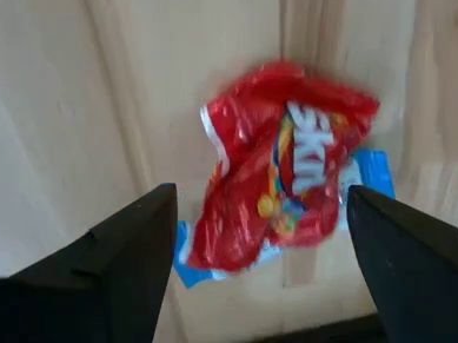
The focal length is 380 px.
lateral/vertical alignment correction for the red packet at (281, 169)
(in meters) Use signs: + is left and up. -0.006, 0.006
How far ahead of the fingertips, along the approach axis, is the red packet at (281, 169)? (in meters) 0.009
